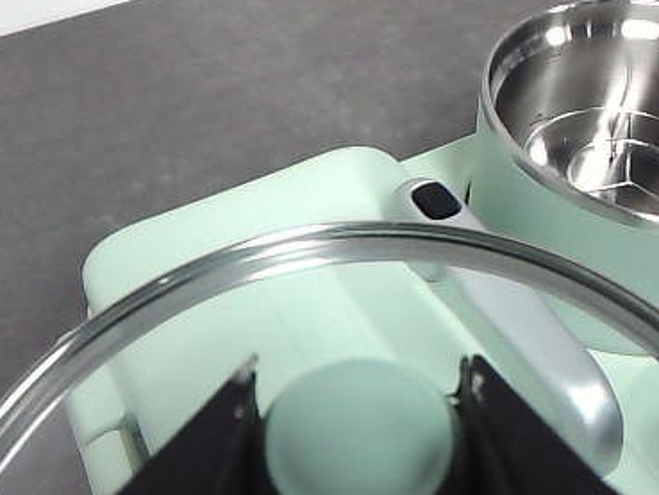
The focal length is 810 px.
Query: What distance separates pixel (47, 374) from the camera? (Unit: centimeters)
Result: 16.3
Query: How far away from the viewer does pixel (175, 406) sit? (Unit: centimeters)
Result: 33.0
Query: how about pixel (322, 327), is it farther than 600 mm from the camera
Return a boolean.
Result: False
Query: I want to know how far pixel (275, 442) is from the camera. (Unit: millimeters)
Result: 113
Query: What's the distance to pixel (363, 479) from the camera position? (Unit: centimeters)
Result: 10.8
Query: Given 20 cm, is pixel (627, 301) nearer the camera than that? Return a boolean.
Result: True
